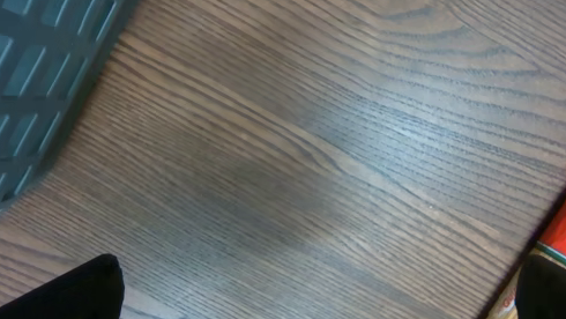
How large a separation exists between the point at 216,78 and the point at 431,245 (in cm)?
20.0

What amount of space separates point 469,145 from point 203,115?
0.195 m

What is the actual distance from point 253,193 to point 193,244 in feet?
0.190

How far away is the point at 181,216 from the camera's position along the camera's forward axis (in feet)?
0.922

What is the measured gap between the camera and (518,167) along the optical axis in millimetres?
265

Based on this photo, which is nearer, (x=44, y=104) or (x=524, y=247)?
(x=44, y=104)

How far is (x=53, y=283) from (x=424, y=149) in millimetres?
242

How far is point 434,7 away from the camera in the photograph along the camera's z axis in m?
0.257

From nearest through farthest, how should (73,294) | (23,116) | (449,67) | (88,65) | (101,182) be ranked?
(73,294)
(23,116)
(88,65)
(449,67)
(101,182)

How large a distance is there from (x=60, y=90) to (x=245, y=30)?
12.1 centimetres

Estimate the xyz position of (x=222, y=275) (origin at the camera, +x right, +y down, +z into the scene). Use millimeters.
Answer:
(-44, 85, 284)

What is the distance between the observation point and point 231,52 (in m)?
0.267

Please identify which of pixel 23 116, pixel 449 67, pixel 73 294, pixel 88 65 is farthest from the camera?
pixel 449 67

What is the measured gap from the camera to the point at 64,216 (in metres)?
0.285

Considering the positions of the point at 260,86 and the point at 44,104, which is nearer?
the point at 44,104

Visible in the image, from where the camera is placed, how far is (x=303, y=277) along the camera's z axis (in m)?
0.282

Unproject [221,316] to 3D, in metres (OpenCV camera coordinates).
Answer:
(-0.045, 0.116, 0.288)

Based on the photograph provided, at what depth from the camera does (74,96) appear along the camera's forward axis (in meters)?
0.238

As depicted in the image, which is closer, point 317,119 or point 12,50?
point 12,50

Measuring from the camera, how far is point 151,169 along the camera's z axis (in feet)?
0.914

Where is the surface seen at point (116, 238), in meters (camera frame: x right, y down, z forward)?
(-0.120, 0.057, 0.285)

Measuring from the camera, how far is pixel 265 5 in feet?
0.862

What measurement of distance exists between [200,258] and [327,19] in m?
0.196
